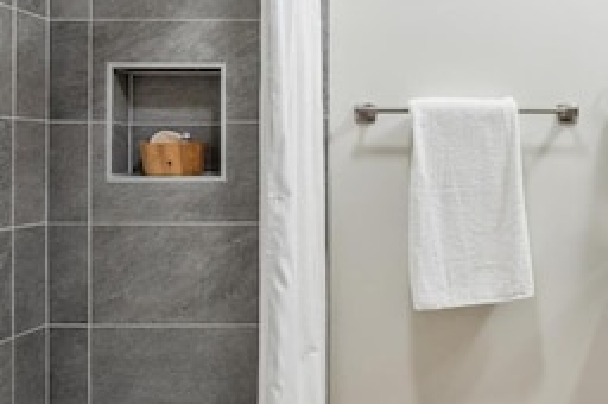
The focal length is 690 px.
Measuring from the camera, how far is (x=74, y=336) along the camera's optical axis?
2.18 m

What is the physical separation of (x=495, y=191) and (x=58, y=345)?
1310 mm

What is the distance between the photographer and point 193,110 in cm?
214

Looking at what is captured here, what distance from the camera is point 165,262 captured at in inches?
83.1

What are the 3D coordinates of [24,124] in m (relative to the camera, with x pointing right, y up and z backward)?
(-0.71, 0.22, -2.07)

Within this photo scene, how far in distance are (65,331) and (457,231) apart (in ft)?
3.75

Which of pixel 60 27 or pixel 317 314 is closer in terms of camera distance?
pixel 317 314

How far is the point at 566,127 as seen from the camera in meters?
1.86

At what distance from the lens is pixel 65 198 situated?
2.16 meters

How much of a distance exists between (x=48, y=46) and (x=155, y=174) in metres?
0.47

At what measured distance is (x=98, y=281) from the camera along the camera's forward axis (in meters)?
2.15

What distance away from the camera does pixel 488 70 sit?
190cm

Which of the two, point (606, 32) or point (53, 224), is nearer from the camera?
point (606, 32)

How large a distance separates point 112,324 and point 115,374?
0.14m

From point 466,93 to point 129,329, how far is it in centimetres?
117

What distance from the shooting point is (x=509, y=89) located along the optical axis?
1.89m

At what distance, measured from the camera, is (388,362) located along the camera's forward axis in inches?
79.7

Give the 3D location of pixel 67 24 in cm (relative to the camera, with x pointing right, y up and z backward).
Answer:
(-63, 51, -213)

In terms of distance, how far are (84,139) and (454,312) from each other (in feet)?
3.80

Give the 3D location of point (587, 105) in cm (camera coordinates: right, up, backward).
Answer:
(81, 28, -184)
